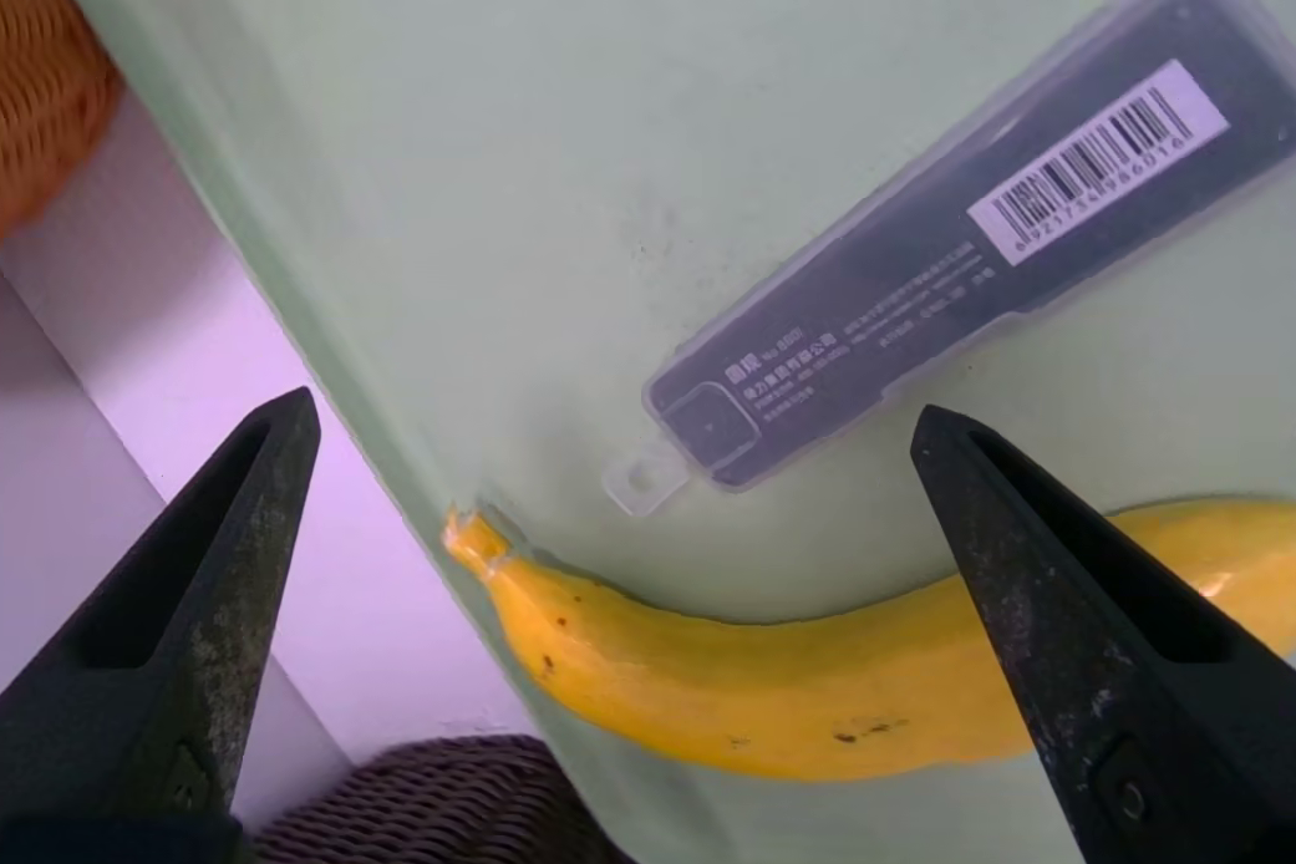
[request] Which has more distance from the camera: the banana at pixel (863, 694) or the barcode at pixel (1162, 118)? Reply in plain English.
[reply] The banana is the farther one.
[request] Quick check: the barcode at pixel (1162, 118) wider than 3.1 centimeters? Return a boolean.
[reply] false
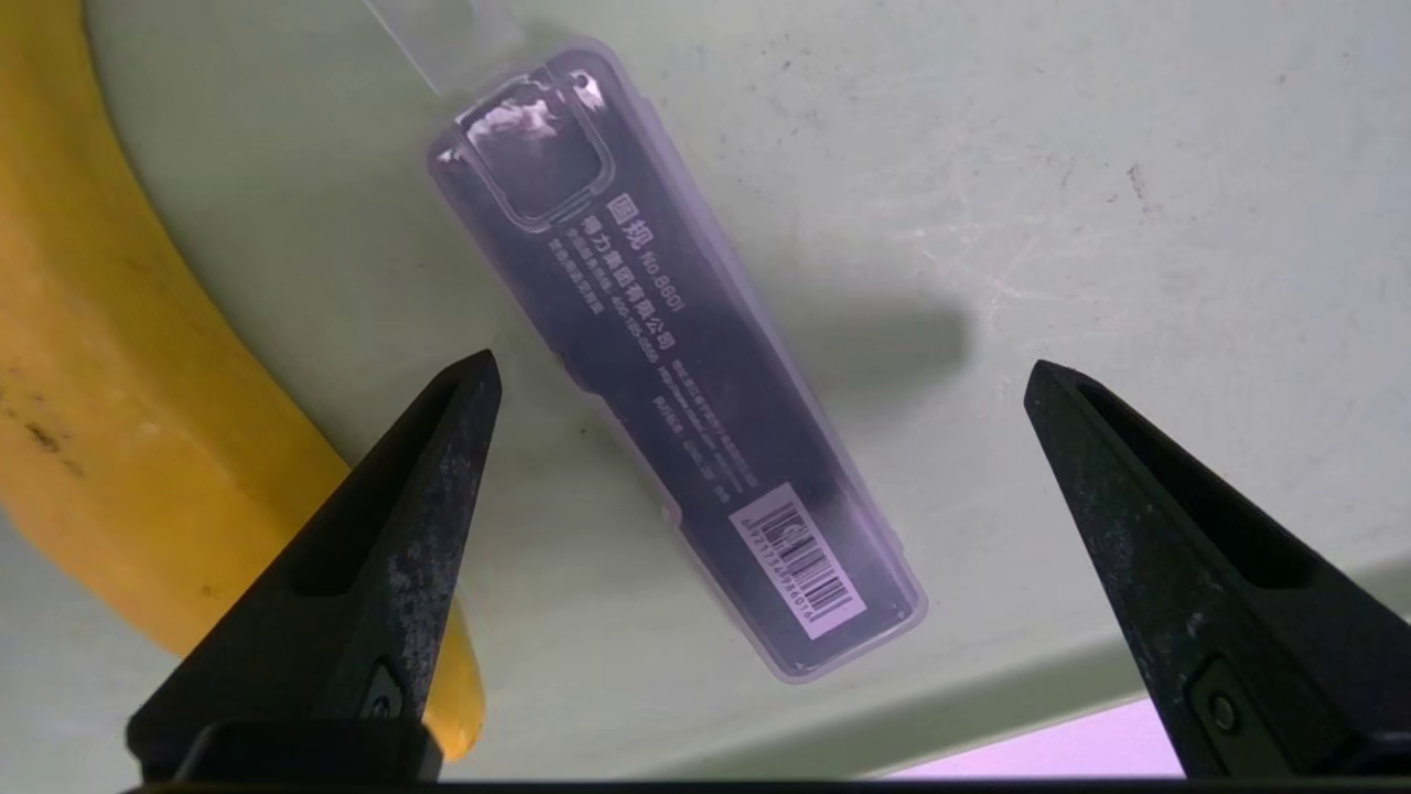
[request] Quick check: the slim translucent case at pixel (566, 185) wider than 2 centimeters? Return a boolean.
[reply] true
